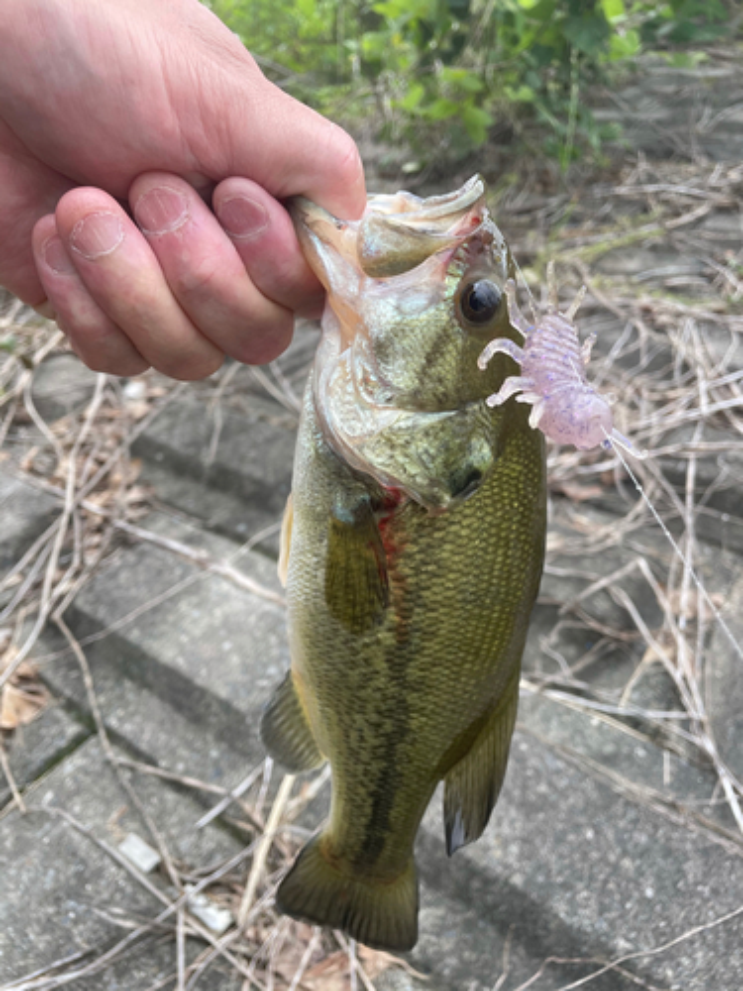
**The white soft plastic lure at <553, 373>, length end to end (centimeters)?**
6.2 centimeters.

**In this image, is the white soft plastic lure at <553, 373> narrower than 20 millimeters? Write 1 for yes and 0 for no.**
0

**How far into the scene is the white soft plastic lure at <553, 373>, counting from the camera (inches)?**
11.5 inches.

